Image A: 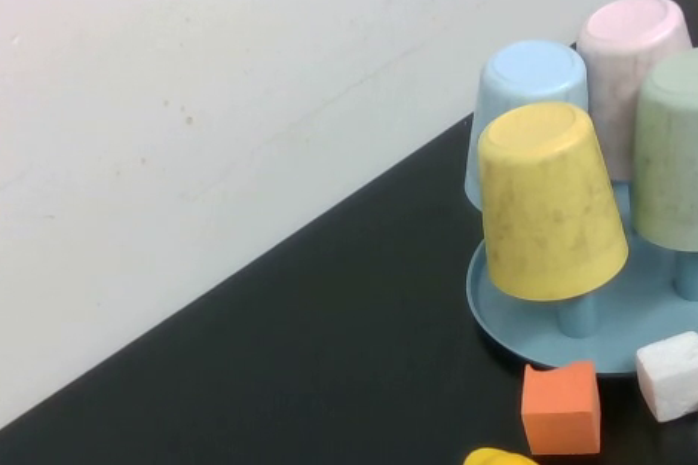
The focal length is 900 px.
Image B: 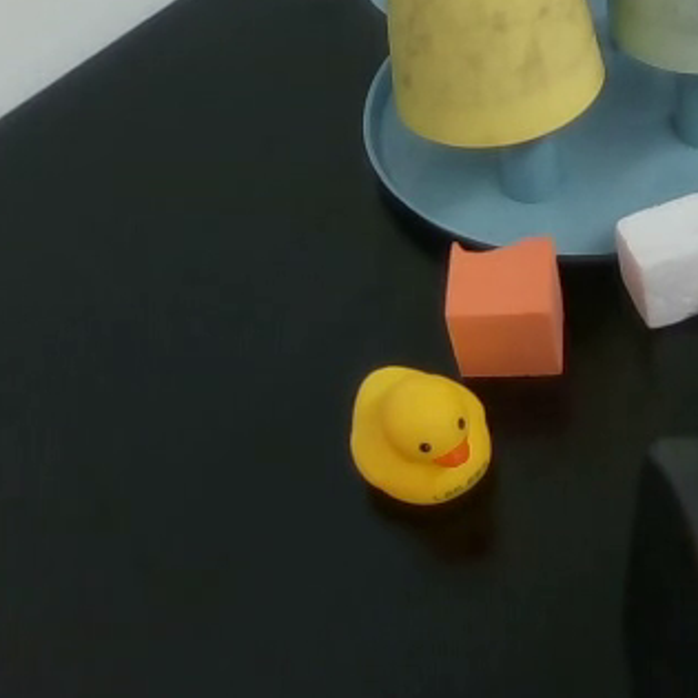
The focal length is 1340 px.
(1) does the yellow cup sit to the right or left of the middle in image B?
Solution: right
